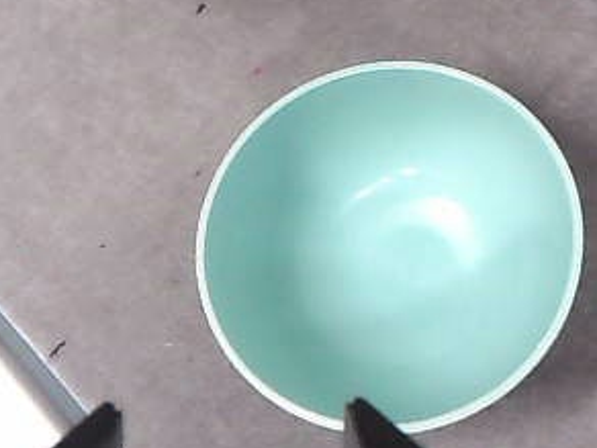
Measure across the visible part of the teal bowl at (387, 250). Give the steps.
Physical size ≈ 11.7 cm
Edge pixels: (197, 246), (581, 246)
Size in the image = 581 - 197 = 384 px
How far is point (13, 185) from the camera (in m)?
0.406
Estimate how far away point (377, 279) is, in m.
0.334
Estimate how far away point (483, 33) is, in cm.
35.5
